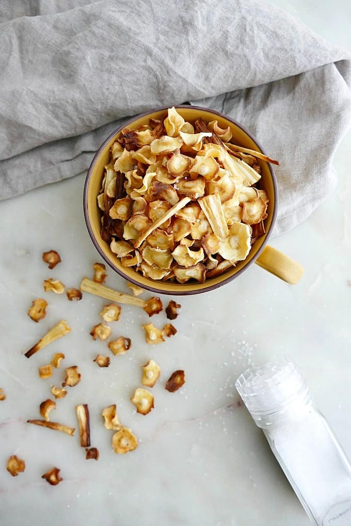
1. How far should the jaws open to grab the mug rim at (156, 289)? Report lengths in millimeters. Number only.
115
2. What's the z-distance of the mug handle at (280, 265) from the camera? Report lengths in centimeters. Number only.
42.2
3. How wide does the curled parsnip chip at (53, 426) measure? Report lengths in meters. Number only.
0.005
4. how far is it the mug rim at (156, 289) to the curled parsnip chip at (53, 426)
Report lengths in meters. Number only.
0.129
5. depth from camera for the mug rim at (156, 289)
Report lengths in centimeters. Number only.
42.8
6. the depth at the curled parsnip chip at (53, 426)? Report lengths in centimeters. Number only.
48.0
